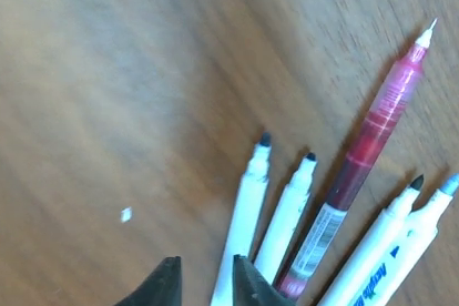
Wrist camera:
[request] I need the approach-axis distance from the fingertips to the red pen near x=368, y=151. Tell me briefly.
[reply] 2.5 cm from the fingertips.
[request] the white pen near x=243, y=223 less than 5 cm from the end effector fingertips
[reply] yes
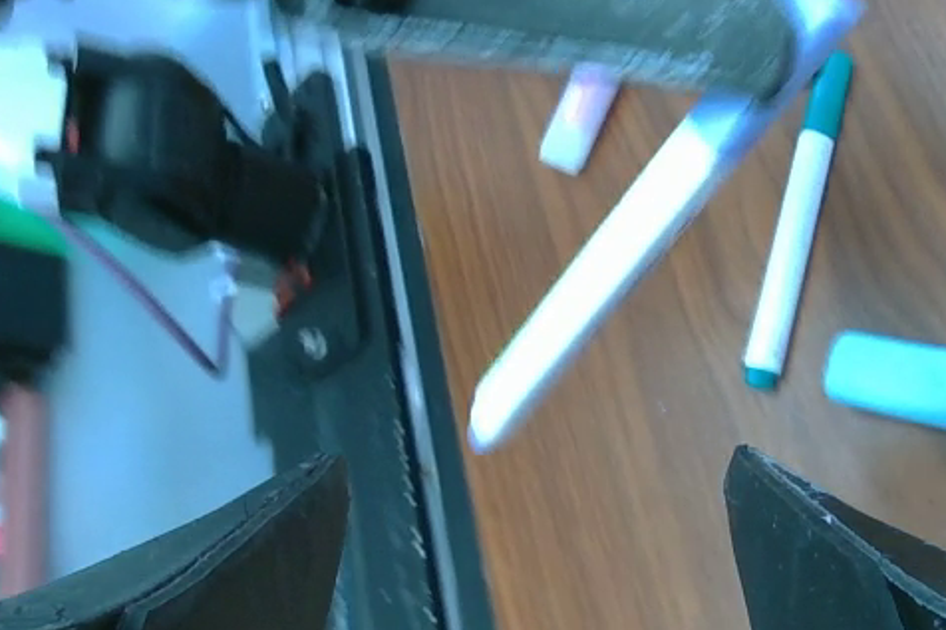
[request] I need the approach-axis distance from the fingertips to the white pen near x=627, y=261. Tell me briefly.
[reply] 3.0 cm from the fingertips.
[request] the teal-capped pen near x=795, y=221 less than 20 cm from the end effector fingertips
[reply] yes
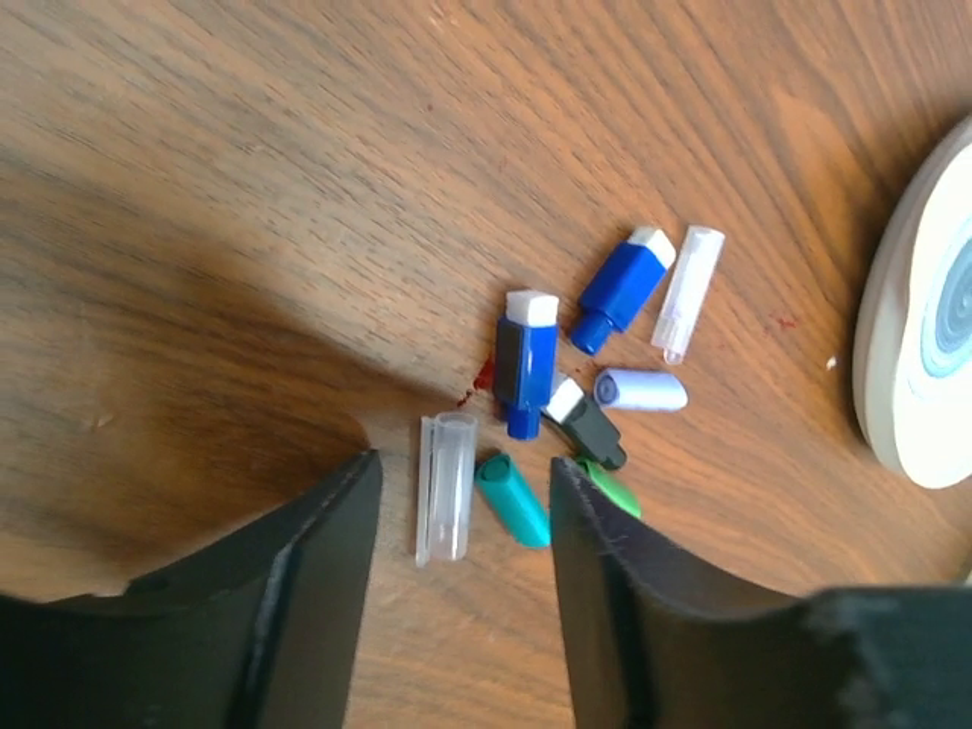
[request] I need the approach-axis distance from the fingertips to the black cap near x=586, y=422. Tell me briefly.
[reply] 2.3 cm from the fingertips.
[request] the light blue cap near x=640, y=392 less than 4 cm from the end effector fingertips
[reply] no
